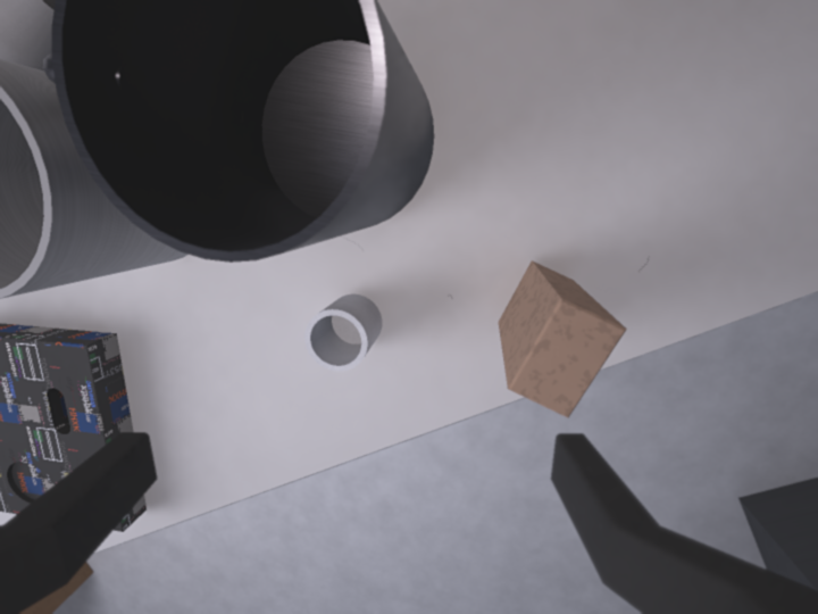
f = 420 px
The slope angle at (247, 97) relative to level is 90°.
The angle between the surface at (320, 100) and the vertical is 90°.
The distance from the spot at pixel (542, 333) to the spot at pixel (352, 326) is 12.2 cm.
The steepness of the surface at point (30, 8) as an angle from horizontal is 46°.
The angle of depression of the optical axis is 72°.
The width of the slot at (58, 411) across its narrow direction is 1.3 cm.
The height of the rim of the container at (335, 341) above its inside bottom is 3.1 cm.
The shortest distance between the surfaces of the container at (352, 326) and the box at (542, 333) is 6.3 cm.
